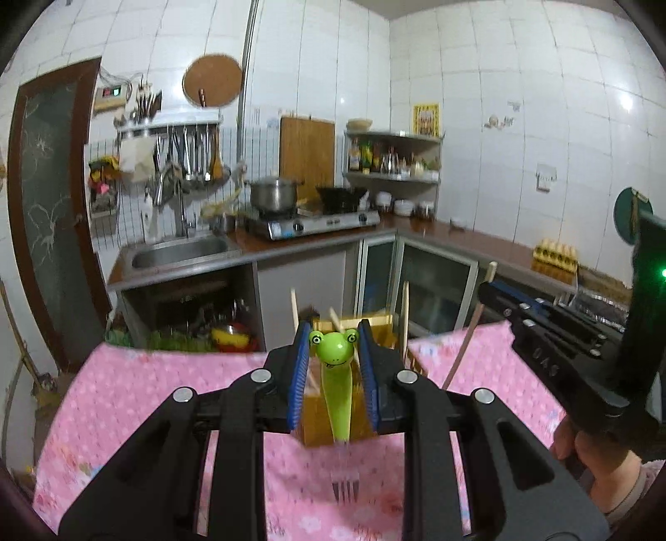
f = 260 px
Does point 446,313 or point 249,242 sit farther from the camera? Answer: point 446,313
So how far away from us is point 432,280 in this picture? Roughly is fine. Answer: 143 cm
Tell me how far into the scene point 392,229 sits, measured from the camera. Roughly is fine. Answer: 150 cm
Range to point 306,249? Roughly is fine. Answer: 114 cm
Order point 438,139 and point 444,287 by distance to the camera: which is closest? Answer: point 444,287
